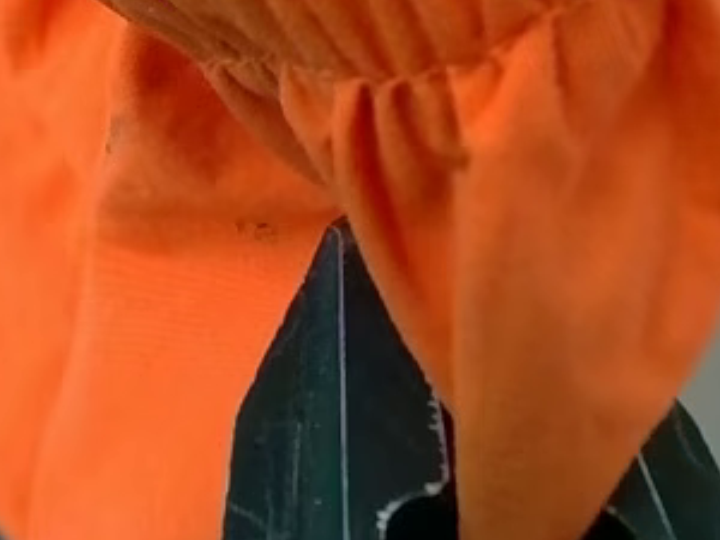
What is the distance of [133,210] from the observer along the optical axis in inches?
4.59

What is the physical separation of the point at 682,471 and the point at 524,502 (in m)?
0.01

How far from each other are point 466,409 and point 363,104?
21 millimetres

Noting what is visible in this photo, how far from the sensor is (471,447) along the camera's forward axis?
62 millimetres

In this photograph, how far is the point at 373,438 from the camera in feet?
0.20

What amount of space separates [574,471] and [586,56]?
2.6cm

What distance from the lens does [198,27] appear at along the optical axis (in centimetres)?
7.1

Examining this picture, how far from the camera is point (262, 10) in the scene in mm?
64

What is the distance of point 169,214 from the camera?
11.4 centimetres

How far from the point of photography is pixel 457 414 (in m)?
0.06

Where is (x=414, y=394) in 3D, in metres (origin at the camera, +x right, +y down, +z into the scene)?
(0.004, 0.008, 0.063)

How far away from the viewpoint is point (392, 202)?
6.3 cm

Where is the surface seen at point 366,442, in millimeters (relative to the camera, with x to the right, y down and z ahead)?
(0, 11, 61)

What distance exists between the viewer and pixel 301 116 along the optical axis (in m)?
0.07

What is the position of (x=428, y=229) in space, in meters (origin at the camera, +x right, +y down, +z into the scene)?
(0.005, -0.003, 0.063)
